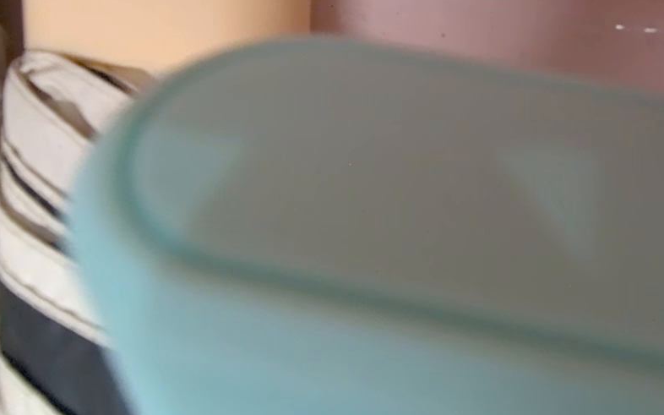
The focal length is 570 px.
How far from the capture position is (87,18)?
12.9 cm

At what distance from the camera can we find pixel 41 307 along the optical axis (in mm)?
154

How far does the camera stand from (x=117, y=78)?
131mm

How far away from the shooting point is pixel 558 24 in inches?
4.22
